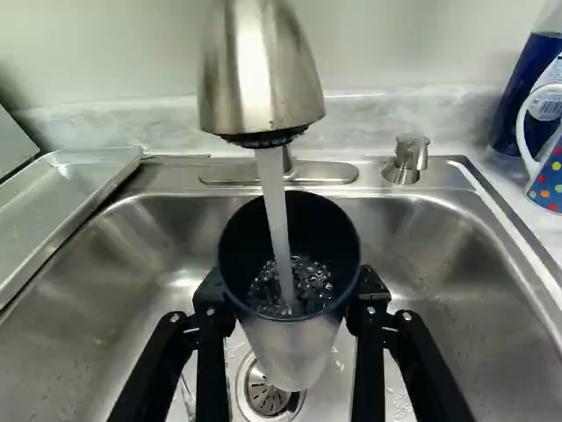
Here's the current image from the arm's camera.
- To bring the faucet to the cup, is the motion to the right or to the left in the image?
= left
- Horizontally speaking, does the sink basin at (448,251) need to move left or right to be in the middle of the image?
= left
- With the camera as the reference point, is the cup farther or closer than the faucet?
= closer
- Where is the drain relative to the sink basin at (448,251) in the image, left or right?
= left
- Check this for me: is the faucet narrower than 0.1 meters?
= Yes
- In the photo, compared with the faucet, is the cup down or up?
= down
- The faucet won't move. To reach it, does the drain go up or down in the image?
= up
